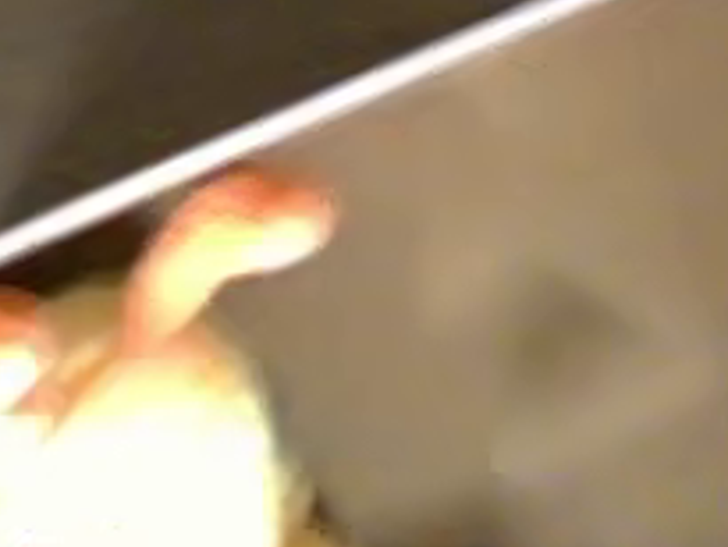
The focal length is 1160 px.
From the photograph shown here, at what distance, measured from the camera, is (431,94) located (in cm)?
25.0

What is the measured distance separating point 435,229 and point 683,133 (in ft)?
0.182

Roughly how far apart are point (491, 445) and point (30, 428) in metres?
0.110

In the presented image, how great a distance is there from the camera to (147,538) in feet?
0.660

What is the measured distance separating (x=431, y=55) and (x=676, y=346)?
8.1cm

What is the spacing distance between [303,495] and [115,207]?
0.077 metres

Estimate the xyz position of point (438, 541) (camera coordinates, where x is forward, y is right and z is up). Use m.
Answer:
(0.266, 0.016, -0.060)

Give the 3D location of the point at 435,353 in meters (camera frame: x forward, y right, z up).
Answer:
(0.259, 0.015, -0.017)

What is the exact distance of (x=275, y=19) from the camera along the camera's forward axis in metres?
0.252

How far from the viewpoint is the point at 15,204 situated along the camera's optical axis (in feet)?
0.869

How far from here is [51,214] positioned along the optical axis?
0.264m

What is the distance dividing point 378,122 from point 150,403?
0.087 m

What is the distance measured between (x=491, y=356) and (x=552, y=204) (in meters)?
0.036

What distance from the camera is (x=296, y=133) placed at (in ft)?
0.837

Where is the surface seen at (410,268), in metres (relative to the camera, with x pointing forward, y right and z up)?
(0.257, 0.010, 0.001)

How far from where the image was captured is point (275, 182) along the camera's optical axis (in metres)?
0.204

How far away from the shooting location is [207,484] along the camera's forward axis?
206 millimetres

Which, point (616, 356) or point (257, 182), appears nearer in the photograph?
point (257, 182)

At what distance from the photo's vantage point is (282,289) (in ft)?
0.854
